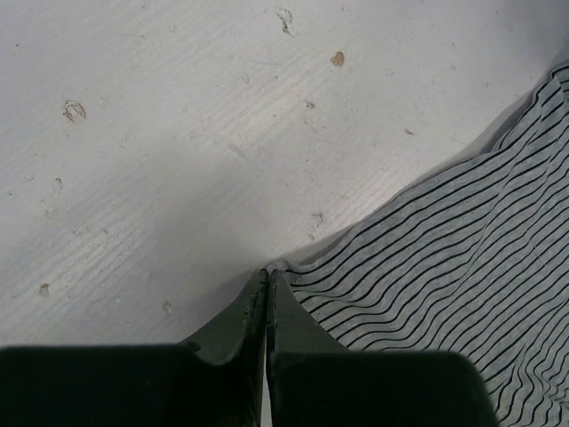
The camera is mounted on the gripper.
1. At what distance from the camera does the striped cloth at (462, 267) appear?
It's 17.5 cm away.
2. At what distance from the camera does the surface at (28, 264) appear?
It's 12.6 cm away.
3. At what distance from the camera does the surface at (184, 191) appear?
It's 13.7 cm away.
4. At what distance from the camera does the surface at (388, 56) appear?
It's 15.4 cm away.
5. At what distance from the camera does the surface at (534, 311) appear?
It's 19.2 cm away.
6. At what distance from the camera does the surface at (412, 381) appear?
It's 3.2 cm away.
